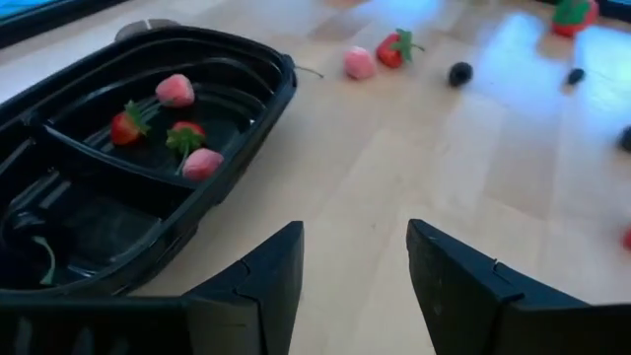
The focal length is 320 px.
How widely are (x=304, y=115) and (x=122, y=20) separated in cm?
28.1

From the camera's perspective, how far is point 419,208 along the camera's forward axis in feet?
0.752

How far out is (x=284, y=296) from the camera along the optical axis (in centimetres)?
7.7

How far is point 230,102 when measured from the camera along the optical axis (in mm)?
284

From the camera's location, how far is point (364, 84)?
1.070ft

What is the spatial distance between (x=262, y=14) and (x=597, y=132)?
39.8 cm

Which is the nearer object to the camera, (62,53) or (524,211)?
(524,211)

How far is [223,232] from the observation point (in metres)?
0.208

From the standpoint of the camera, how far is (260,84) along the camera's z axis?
10.78 inches

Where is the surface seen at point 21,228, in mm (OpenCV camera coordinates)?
(-171, 27, 181)

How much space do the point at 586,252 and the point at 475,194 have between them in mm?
78

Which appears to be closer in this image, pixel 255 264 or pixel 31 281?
pixel 255 264

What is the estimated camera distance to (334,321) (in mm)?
176

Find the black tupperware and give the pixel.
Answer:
(129, 157)

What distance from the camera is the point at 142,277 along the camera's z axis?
14.8 cm

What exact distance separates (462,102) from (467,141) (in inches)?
2.35

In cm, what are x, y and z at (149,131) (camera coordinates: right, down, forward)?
(-13.7, -4.0, 25.8)

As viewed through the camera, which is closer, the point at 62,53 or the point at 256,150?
the point at 256,150
